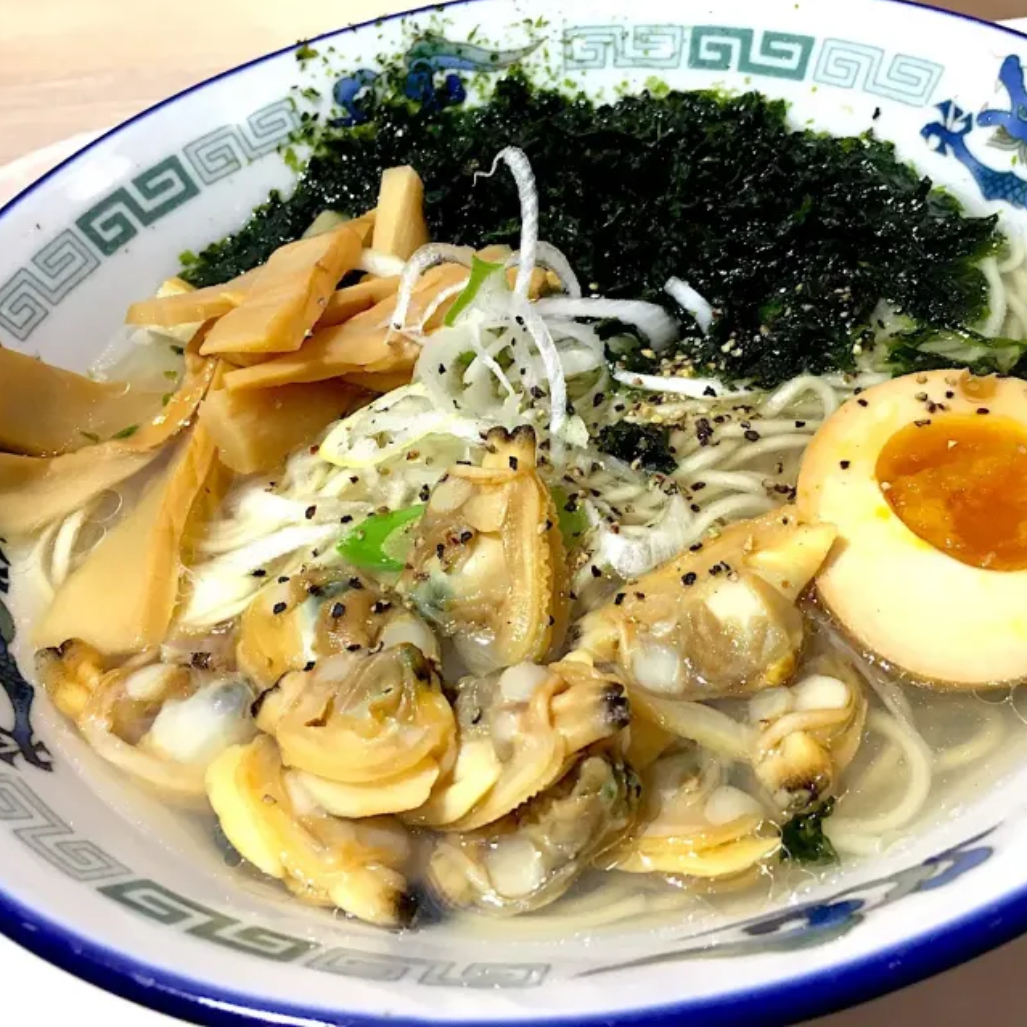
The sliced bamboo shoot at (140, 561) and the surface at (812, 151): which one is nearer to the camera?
sliced bamboo shoot at (140, 561)
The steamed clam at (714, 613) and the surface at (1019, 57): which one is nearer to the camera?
steamed clam at (714, 613)
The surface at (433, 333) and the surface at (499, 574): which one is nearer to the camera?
surface at (499, 574)
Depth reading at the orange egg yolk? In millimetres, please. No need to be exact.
180
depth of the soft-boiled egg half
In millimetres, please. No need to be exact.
177
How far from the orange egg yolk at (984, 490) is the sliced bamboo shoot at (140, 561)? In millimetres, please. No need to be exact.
111
